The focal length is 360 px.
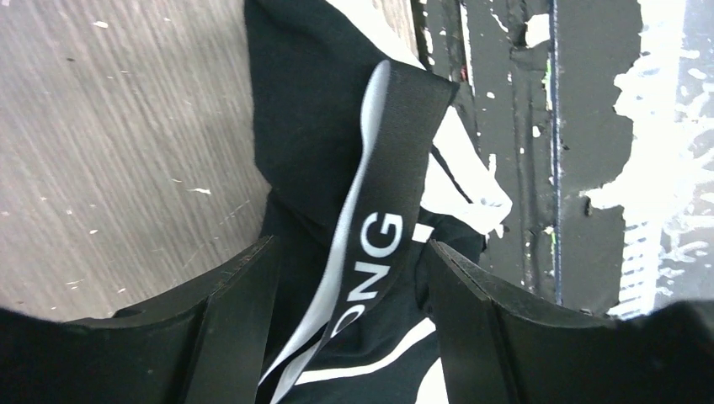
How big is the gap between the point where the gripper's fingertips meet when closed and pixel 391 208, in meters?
0.023

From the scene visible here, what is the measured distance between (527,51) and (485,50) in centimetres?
2.1

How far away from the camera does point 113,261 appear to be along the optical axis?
0.598 feet

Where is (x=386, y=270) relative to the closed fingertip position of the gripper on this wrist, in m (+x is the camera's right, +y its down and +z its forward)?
(0.015, 0.011, 0.006)

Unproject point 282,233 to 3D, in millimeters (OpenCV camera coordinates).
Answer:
(-36, 14, 177)

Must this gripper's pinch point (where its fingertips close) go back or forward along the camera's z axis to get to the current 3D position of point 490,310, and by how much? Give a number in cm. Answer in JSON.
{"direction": "back", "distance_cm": 7.4}

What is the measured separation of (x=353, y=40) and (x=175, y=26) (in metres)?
0.074

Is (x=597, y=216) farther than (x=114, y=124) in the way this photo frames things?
Yes

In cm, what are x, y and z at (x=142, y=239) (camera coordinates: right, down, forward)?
(-10.7, 1.8, 18.0)

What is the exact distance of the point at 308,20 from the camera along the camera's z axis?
0.147m

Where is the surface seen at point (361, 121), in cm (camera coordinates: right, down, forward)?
(0.2, -3.5, 15.6)

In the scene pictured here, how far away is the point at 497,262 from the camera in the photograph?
0.213m

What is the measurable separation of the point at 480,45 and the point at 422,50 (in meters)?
0.028

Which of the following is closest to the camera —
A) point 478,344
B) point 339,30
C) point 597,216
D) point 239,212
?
point 478,344

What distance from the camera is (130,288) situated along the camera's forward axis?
0.189 metres

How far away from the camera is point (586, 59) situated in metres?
0.174

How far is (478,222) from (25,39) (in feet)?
0.695

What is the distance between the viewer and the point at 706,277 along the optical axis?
0.234m

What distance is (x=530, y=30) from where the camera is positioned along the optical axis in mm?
168

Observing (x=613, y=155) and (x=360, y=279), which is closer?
(x=360, y=279)

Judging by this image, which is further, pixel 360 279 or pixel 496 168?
pixel 496 168

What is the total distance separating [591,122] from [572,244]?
0.232 ft

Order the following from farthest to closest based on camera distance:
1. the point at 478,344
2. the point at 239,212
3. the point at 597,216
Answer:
the point at 597,216, the point at 239,212, the point at 478,344

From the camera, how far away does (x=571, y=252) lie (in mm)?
214

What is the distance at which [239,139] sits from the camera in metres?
0.170

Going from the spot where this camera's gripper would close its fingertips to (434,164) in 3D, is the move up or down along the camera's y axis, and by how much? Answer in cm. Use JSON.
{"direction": "up", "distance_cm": 3.7}

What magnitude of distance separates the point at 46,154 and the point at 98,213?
0.033 m
